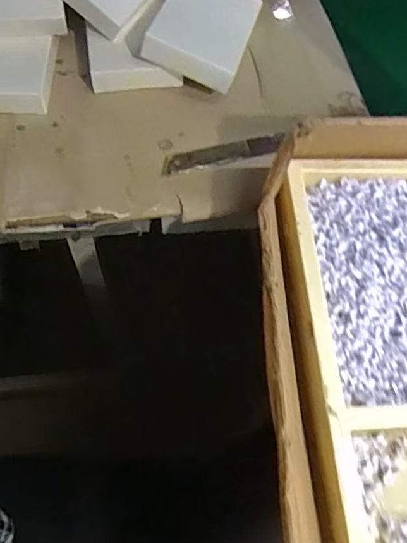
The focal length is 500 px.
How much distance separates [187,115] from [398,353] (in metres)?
0.227

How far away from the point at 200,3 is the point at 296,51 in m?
0.093

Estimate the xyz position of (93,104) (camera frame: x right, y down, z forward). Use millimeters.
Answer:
(-86, -130, 378)

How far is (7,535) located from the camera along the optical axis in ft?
0.956

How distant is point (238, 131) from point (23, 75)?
0.539 ft

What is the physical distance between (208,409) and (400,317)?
2.450 ft

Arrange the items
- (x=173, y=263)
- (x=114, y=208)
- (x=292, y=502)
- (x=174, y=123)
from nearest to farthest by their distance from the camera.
(x=292, y=502) < (x=114, y=208) < (x=174, y=123) < (x=173, y=263)

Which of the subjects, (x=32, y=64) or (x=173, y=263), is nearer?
(x=32, y=64)

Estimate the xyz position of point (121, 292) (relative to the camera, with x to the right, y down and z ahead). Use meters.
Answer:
(-0.151, 0.038, 0.923)

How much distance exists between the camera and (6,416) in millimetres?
976

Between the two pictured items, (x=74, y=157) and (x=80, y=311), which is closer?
(x=74, y=157)

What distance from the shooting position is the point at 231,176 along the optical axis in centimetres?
35.1

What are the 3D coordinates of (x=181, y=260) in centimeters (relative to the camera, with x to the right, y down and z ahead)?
(-3.9, -2.1, 89.1)

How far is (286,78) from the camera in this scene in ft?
1.340

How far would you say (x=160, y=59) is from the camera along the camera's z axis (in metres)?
0.367

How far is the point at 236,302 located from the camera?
94.1cm

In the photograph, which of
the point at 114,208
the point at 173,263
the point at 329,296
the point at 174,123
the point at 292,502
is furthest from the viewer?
the point at 173,263

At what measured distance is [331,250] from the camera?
11.91 inches

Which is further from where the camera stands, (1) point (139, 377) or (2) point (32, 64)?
(1) point (139, 377)

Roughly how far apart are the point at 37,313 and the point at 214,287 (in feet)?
1.076

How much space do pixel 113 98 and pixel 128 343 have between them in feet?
2.127

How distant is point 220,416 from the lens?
0.990m

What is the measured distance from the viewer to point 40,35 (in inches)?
14.98
